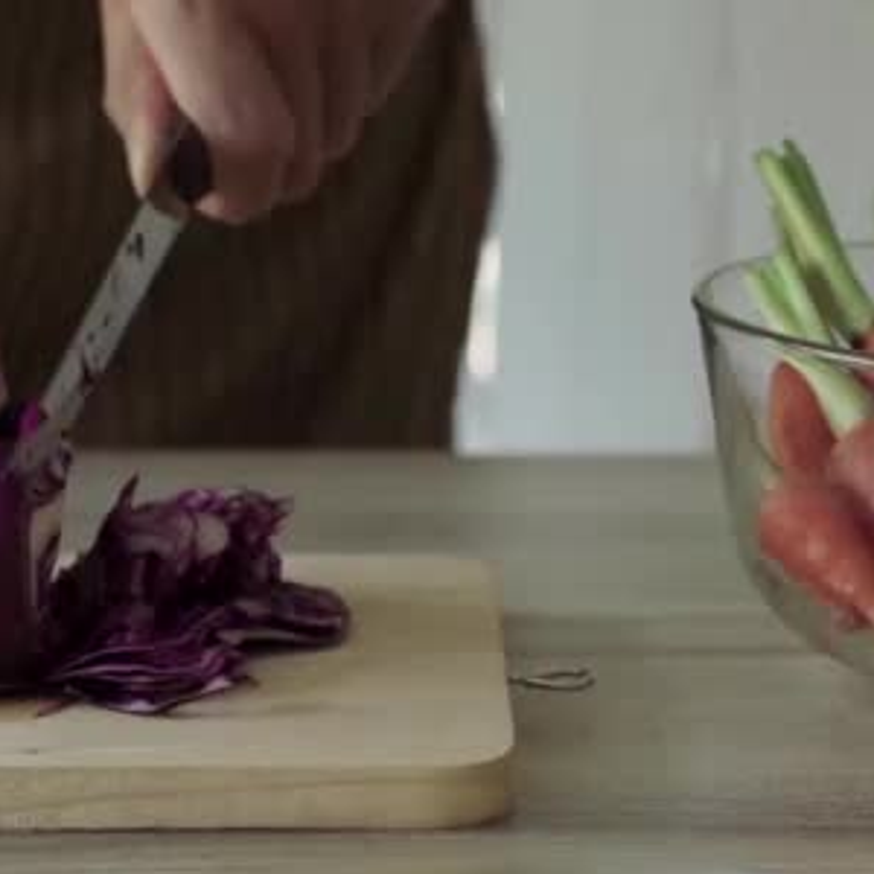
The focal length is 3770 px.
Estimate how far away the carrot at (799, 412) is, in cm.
123.6
